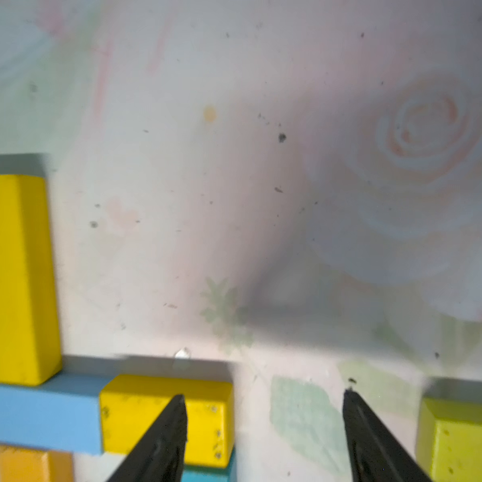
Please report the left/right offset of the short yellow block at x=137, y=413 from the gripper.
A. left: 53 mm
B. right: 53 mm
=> A
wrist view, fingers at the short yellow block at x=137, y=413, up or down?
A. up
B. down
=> B
